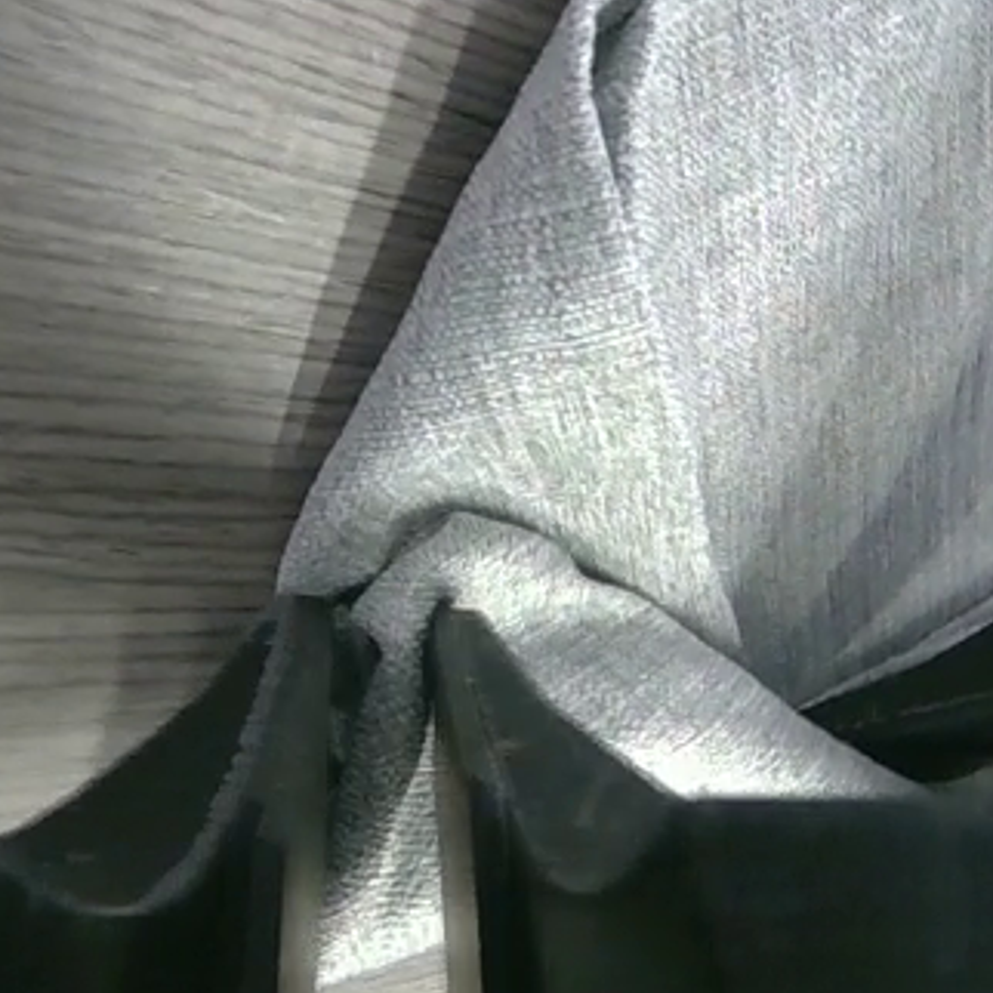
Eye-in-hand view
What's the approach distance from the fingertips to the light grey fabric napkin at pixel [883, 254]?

5.3 centimeters

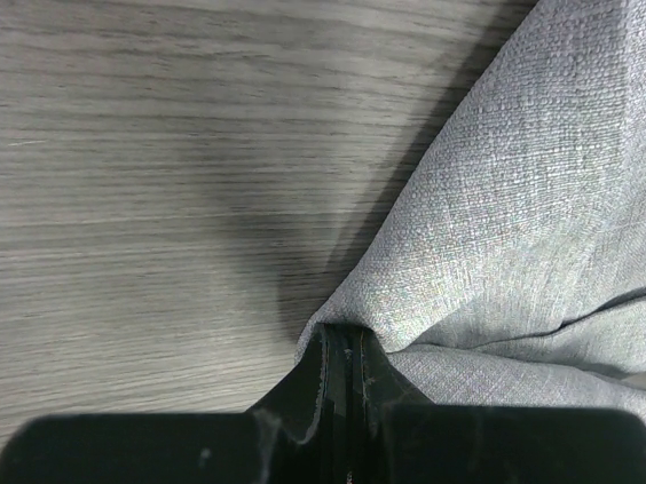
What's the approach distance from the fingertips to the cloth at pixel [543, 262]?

2.3 centimeters

